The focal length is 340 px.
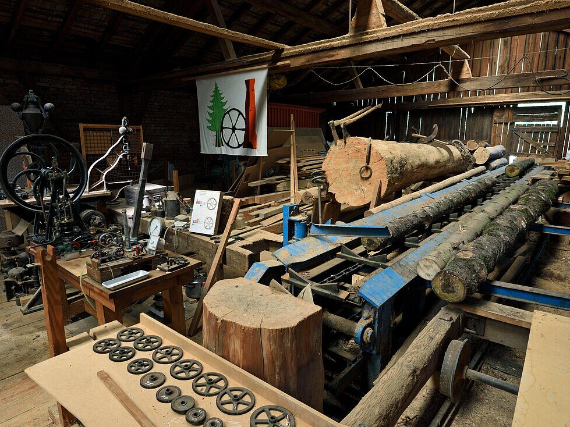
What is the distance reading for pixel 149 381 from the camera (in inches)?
54.1

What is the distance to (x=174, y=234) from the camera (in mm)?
4977

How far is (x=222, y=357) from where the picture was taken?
1.40 meters

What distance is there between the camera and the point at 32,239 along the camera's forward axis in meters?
3.63

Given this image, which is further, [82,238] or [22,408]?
[82,238]

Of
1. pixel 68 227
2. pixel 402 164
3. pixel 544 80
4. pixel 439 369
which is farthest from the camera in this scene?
pixel 544 80

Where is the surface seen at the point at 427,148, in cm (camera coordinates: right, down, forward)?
(253, -116, 603)

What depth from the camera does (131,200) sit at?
20.5 feet

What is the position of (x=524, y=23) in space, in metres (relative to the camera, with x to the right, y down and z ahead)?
(2.53, -2.01, 3.58)

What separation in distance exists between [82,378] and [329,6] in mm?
9742

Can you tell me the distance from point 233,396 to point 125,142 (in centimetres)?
362

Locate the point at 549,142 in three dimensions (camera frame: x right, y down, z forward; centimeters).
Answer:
(816, -218, 1047)

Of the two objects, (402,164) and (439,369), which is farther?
(402,164)

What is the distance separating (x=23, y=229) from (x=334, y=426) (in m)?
5.19

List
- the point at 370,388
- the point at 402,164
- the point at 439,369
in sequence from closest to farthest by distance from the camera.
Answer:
the point at 439,369 < the point at 370,388 < the point at 402,164

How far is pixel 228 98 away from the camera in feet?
22.4

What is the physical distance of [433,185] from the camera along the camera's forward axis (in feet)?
18.4

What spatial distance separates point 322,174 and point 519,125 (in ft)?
30.0

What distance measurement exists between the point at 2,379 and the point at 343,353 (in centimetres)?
314

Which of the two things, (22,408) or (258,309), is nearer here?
(258,309)

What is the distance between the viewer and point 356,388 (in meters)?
2.59

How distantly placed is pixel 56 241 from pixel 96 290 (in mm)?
1187

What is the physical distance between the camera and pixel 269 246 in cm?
495
